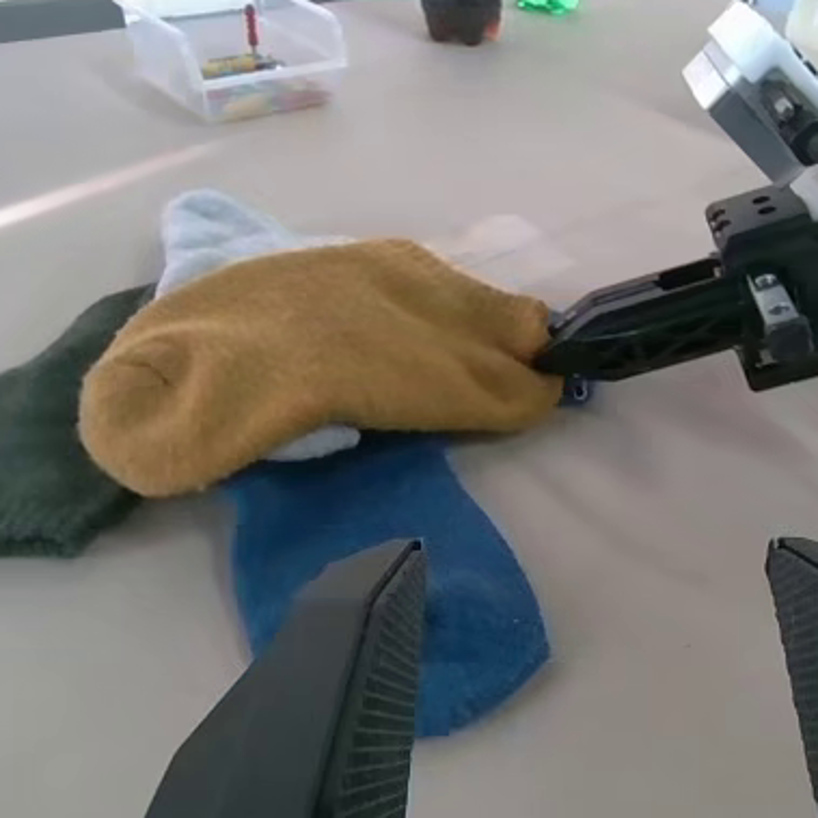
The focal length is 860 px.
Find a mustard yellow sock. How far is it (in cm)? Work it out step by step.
Pixel: (361, 333)
Opposite edges: (82, 401), (547, 314)
Apparent size = √((547 − 82)² + (401 − 314)²) = 473 px
Physical size ≈ 15.6 cm
Distance = focal length × physical size / apparent size = 860 × 15.6 / 473 = 28.4 cm
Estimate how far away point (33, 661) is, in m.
0.219
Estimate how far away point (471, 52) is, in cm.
63.6
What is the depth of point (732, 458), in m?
0.299
